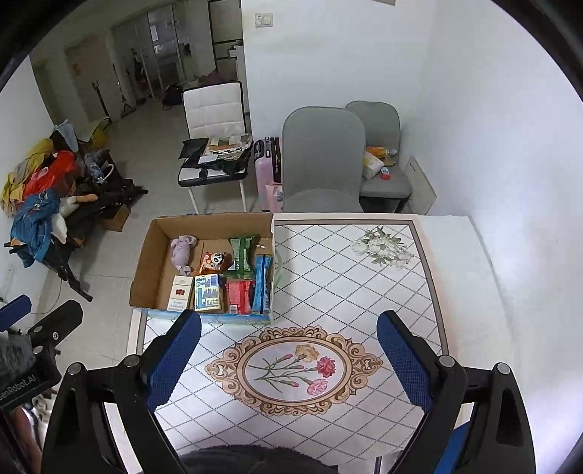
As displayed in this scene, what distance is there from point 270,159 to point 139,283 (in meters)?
0.972

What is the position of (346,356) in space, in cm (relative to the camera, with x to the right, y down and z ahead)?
(12.8, 27.4, 46.8)

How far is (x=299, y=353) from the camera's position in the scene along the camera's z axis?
474 millimetres

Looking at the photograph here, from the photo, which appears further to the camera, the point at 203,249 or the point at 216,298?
the point at 203,249

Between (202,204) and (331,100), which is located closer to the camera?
(331,100)

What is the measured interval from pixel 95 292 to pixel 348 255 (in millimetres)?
1796

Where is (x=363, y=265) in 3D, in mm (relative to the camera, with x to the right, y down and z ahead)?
(197, 76, 605)

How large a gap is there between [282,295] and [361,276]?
0.710 ft

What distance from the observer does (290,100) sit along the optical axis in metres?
1.202

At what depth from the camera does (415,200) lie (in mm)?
1196

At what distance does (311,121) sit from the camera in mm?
906

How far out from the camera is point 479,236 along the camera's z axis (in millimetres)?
680

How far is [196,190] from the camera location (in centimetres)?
178.3

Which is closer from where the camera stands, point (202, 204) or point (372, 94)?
point (372, 94)

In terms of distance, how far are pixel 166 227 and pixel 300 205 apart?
0.672m

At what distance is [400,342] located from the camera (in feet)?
0.280

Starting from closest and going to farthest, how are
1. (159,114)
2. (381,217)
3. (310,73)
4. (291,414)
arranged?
(291,414)
(381,217)
(310,73)
(159,114)

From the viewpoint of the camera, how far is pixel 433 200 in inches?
40.18

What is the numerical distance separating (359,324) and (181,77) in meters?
4.603

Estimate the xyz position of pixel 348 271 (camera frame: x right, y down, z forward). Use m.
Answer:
(0.153, 0.091, 0.595)

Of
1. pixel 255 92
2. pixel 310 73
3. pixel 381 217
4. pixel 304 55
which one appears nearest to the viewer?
pixel 381 217

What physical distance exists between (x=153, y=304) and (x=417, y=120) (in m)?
1.509

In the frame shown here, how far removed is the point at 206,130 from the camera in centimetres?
137.0
